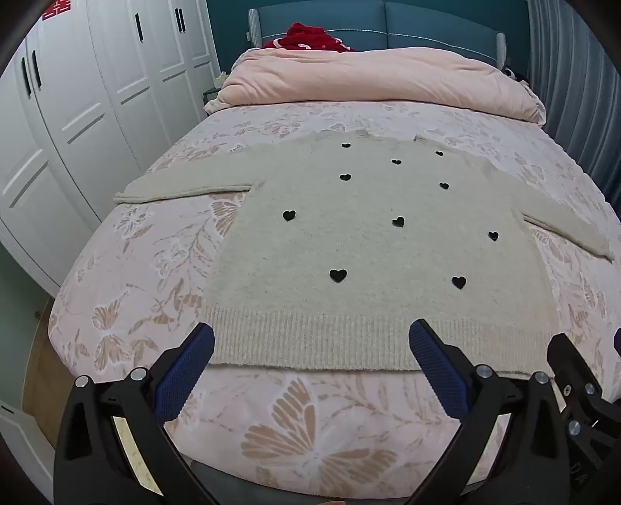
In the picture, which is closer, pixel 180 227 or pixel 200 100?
pixel 180 227

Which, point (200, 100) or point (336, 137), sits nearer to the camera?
point (336, 137)

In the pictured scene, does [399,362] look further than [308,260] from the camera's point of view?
No

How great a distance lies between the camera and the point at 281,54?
90.6 centimetres

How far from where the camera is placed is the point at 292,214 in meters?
0.35

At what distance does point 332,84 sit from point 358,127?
1.068 ft

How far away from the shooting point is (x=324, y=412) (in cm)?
19.1

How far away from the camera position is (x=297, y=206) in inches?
14.64

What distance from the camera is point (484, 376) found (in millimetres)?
57

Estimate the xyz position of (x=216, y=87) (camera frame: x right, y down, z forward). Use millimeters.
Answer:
(-751, -1328, 1490)

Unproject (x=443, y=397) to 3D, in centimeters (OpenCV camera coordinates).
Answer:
(5.0, 5.4, 6.7)

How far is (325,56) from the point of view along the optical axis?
81.6 cm

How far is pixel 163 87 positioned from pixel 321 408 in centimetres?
178.2

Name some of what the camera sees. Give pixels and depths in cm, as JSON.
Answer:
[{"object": "beige knit sweater", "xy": [350, 240], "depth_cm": 31.7}, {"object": "folded pink duvet", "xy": [381, 78], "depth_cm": 72.2}, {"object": "bed", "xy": [311, 426], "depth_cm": 18.3}]

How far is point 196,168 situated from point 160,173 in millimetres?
118

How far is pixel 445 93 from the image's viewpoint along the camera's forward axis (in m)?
0.74

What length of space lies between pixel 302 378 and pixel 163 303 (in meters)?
0.21

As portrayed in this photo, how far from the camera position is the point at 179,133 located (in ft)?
4.41
